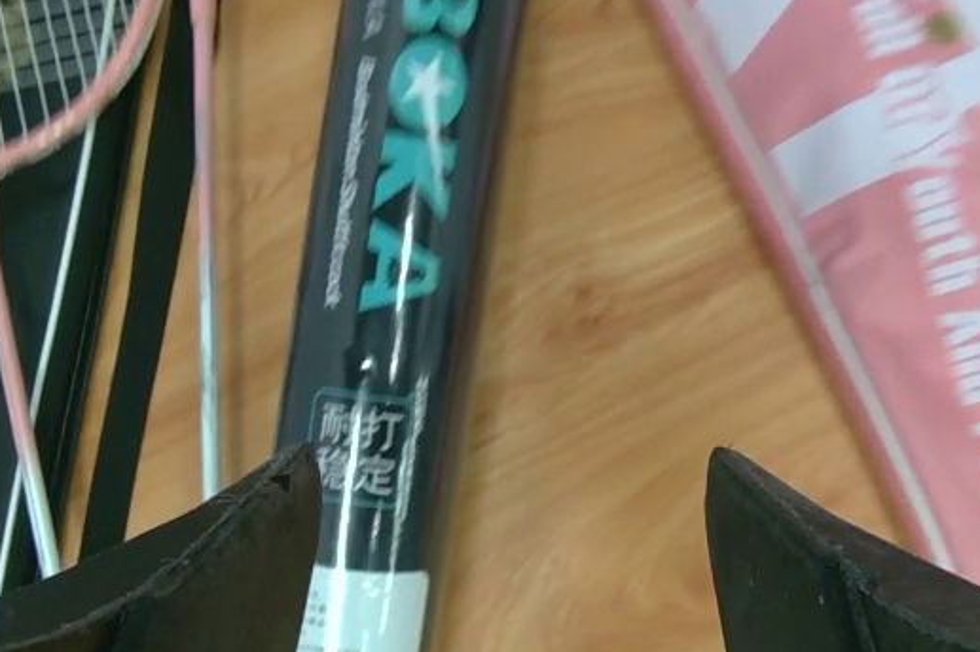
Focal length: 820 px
How far across, left or right, is the pink cover at <956, 61> from the jaws?
[1] 14.8 cm right
[2] 14.8 cm left
=> [1]
What's the forward offset of the pink cover at <956, 61> from the fingertips along the tool axis?
[1] 17.3 cm
[2] 8.6 cm
=> [1]
